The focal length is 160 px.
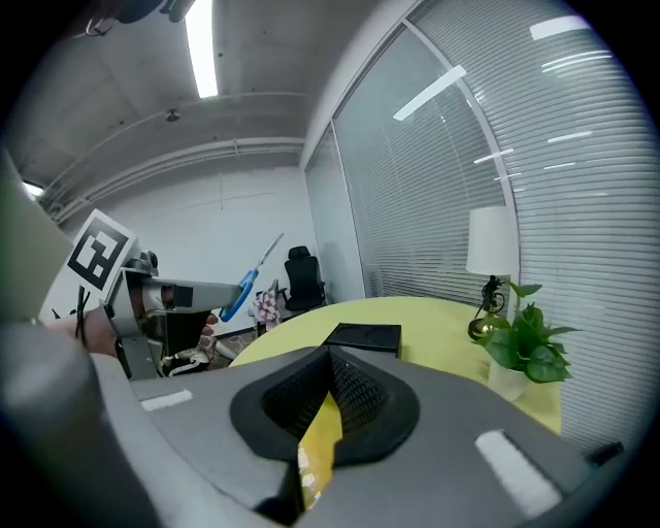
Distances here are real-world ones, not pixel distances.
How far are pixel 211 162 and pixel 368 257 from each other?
111.60 inches

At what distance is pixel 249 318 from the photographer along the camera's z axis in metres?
2.243

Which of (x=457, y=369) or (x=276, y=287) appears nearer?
(x=457, y=369)

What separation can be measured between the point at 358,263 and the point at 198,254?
230.3 centimetres

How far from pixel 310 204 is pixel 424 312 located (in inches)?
85.24

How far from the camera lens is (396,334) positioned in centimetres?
37.8

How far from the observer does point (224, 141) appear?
1.494 meters

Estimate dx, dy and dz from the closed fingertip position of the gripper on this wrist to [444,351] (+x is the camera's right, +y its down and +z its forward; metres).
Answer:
(0.330, 0.189, 0.240)

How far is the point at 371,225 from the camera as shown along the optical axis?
1.131 metres

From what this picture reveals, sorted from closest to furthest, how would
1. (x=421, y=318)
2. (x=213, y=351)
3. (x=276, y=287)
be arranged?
(x=421, y=318) → (x=213, y=351) → (x=276, y=287)

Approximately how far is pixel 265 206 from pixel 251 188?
394 mm

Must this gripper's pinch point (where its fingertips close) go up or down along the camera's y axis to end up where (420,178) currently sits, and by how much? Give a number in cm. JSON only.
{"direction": "up", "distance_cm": 50.1}

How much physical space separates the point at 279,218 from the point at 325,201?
0.907 m

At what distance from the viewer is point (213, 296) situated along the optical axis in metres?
0.145

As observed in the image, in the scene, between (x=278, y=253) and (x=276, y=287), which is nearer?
(x=276, y=287)

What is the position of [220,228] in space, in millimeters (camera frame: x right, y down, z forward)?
(-1657, -556, 2038)

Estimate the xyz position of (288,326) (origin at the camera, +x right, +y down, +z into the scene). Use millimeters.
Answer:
(-205, 300, 721)

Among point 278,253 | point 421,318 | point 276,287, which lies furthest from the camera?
point 278,253

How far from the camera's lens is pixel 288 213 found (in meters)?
2.372

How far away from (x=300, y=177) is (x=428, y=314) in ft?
8.694

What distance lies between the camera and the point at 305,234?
8.106 feet

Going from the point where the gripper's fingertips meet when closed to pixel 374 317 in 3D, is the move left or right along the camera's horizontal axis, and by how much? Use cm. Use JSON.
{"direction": "right", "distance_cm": 20.8}

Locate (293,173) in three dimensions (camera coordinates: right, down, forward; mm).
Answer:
(-616, -1541, 2369)

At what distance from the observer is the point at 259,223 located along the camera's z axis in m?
2.236

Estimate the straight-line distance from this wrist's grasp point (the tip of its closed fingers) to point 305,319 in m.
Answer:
0.721

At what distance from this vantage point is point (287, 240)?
7.834 feet

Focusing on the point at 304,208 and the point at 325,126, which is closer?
the point at 325,126
